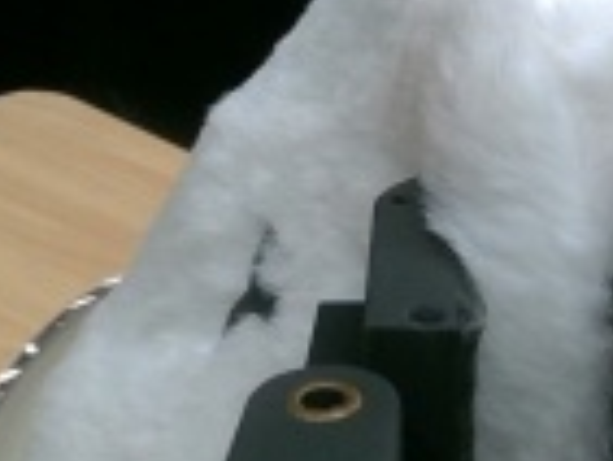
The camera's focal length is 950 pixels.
distance from camera to the spot at <606, 293> ... 82 millimetres
measured depth of the spot at <58, 184> ... 504 millimetres
farther object (the spot at <89, 280> | the spot at <610, 80>) ... the spot at <89, 280>
the spot at <97, 67> depth (from camera) ... 1465 millimetres
